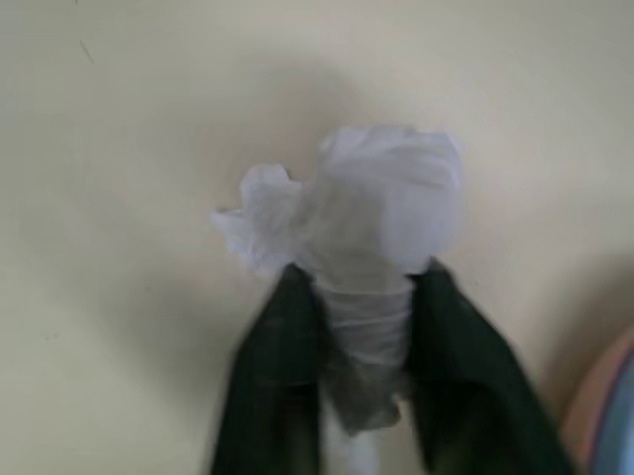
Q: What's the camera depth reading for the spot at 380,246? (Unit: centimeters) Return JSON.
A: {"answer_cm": 6.8}
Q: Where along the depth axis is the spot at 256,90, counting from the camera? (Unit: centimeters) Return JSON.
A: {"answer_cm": 12.5}
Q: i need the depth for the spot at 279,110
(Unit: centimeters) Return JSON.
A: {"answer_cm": 12.4}
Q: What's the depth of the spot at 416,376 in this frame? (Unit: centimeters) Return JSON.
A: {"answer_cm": 6.9}
